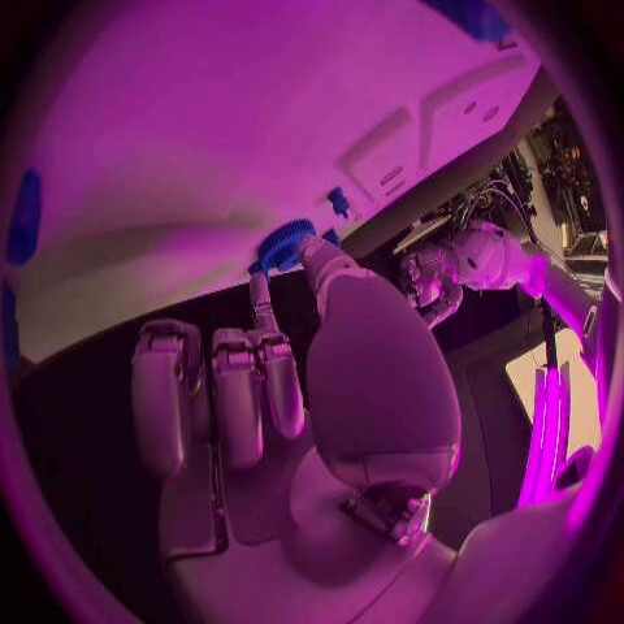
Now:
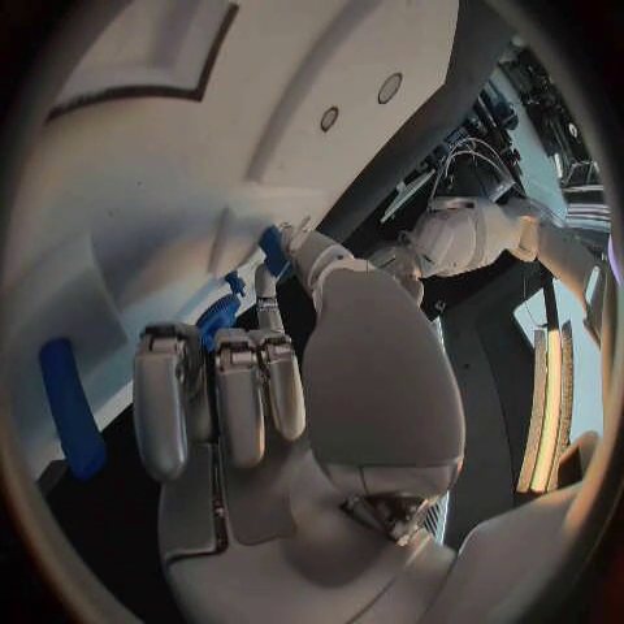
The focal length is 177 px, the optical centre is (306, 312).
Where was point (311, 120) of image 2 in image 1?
[470, 96]
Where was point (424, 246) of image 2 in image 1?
[469, 251]
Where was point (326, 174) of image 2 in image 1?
[436, 148]
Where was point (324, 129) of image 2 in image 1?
[466, 108]
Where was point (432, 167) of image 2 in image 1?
[448, 212]
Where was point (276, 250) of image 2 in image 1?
moved
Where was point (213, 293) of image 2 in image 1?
[316, 197]
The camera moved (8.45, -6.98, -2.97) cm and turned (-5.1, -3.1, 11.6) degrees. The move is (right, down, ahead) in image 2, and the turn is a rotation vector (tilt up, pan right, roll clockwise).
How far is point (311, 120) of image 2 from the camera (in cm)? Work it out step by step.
Match in image 1: (470, 96)
Lens distortion: too large to triangulate
Depth by eye ≈ 6.2 cm
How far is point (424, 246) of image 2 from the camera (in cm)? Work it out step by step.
Match in image 1: (469, 251)
Lens distortion: too large to triangulate
Depth by eye ≈ 21.7 cm
